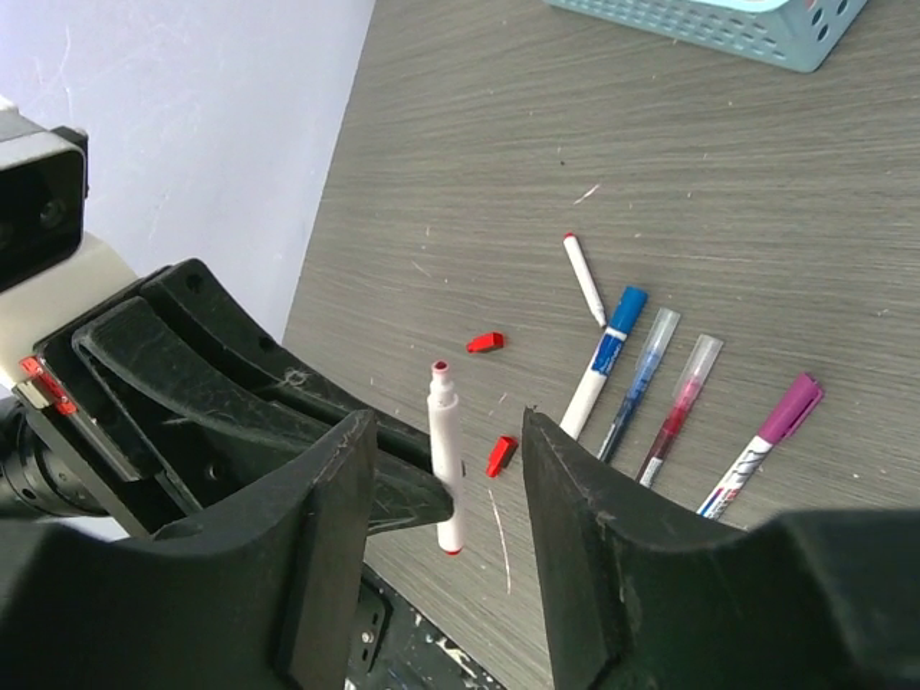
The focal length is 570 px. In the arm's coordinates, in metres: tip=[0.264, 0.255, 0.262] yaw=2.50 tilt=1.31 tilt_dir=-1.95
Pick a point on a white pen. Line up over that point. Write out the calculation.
White pen: at (442, 401)
Going straight down, the gripper lands at: (756, 482)
Gap right in the picture ≈ -0.011 m
Gap up in the picture ≈ 0.008 m
Picture right, in the arm's axes = (cos(yaw), sin(yaw)) = (cos(2.50), sin(2.50)) = (-0.801, 0.598)
Picture up, in the arm's axes = (-sin(yaw), cos(yaw)) = (-0.598, -0.801)
Move = gap right × picture right + gap up × picture up = -0.011 × (-0.801, 0.598) + 0.008 × (-0.598, -0.801) = (0.004, -0.013) m
Target = tip + move = (0.264, 0.255) + (0.004, -0.013) = (0.268, 0.242) m
Length of the move = √(0.004² + (-0.013)²) = 0.014 m
Lined up before moving (within 0.02 m)? 0.014 < 0.02, so yes
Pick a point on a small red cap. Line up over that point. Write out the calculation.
Small red cap: at (503, 452)
Going straight down, the gripper lands at: (756, 482)
Gap right in the picture ≈ -0.175 m
Gap up in the picture ≈ 0.035 m
Picture right, in the arm's axes = (cos(yaw), sin(yaw)) = (cos(2.50), sin(2.50)) = (-0.801, 0.598)
Picture up, in the arm's axes = (-sin(yaw), cos(yaw)) = (-0.598, -0.801)
Move = gap right × picture right + gap up × picture up = -0.175 × (-0.801, 0.598) + 0.035 × (-0.598, -0.801) = (0.119, -0.133) m
Target = tip + move = (0.264, 0.255) + (0.119, -0.133) = (0.383, 0.122) m
Length of the move = √(0.119² + (-0.133)²) = 0.178 m
Lined up before moving (within 0.02 m)? 0.178 ≥ 0.02, so no
